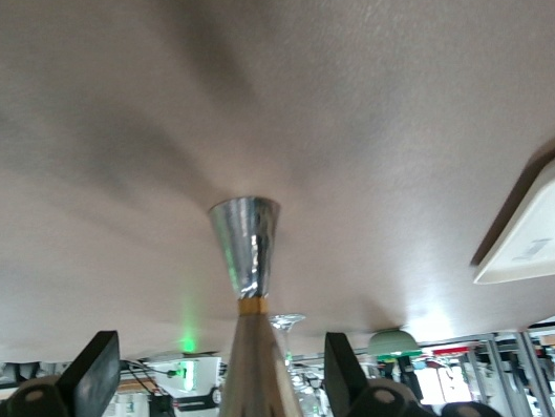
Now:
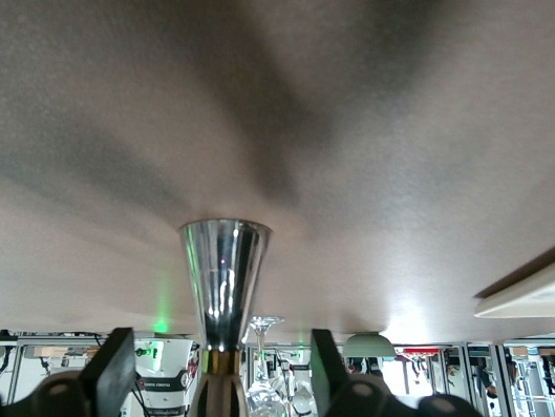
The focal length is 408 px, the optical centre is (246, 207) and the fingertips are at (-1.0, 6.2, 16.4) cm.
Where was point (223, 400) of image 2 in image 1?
[257, 344]
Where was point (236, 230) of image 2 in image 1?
[253, 203]
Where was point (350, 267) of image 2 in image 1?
[351, 238]
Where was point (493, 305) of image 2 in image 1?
[485, 266]
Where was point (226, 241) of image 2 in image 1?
[244, 214]
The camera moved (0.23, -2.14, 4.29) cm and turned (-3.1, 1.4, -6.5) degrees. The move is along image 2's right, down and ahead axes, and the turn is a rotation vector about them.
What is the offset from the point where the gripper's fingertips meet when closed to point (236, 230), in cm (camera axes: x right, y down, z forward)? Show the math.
In image 1: (253, 203)
Lens distortion: small
Without the rotation = (253, 203) rotated by (3.1, -1.4, 6.5) degrees = (245, 181)
Parallax in y = 181 - 230 = -49 px
Pixels from centre = 181 - 207 = -26 px
Depth = (focal length * move down - pixels from centre * move ahead) / parallax = (408 * (-2.14) - (-26) * 4.29) / (-49) = (-873.12 - (-111.54)) / (-49) = -761.58 / (-49) = 15.5 cm
Right of the camera = (x - centre x) * depth / focal length = (236 - 246) * 15.5 / 408 = -0.4 cm
Down from the camera = (y - centre y) * depth / focal length = (230 - 207) * 15.5 / 408 = 0.9 cm
Offset = (right, down, depth) - fingertips = (-0.4, 0.9, 15.5) - (-1.0, 6.2, 16.4) = (0.6, -5.3, -0.9) cm
If I closed now, would that point be between the fingertips? no
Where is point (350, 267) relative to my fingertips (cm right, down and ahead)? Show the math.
In image 1: (351, 238)
Lens distortion: small
Without the rotation = (351, 238) rotated by (3.1, -1.4, 6.5) degrees = (337, 227)
Parallax in y = 227 - 267 = -40 px
Pixels from centre = 227 - 207 = 20 px
Depth = (focal length * move down - pixels from centre * move ahead) / parallax = (408 * (-2.14) - 20 * 4.29) / (-40) = (-873.12 - 85.8) / (-40) = -958.92 / (-40) = 24.0 cm
Right of the camera = (x - centre x) * depth / focal length = (350 - 246) * 24.0 / 408 = 6.1 cm
Down from the camera = (y - centre y) * depth / focal length = (267 - 207) * 24.0 / 408 = 3.5 cm
Offset = (right, down, depth) - fingertips = (6.1, 3.5, 24.0) - (-1.0, 6.2, 16.4) = (7.1, -2.7, 7.6) cm
If I closed now, would that point be between the fingertips? no
